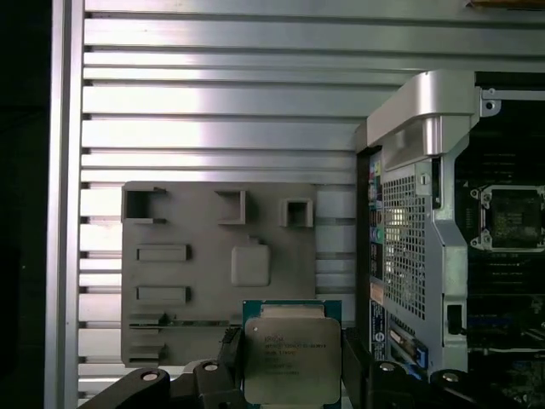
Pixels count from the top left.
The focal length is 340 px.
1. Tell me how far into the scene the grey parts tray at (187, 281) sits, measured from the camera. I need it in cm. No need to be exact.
38 cm
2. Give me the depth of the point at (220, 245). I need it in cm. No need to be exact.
38 cm
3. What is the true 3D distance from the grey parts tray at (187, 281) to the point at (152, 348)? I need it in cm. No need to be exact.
8 cm
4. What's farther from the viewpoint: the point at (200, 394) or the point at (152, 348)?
the point at (152, 348)
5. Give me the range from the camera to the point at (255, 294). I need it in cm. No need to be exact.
38 cm
